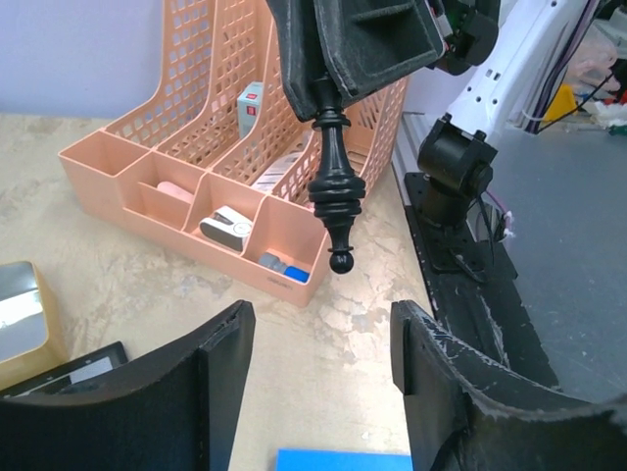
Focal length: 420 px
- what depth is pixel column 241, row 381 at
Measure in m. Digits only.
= 0.130
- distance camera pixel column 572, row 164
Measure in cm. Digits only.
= 71.2
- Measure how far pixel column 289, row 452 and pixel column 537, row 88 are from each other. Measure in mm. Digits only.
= 720
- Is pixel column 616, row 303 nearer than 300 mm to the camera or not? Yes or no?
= No
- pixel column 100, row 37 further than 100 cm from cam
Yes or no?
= No
